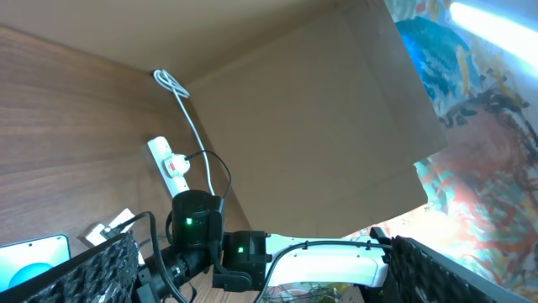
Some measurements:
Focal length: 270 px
need to line up on the phone at pixel (29, 257), how much each way Answer: left by 27.5 cm; down by 17.1 cm
If the end effector travels 7 cm straight along where it's pointed, does it stop short of the phone at pixel (29, 257)? Answer: yes
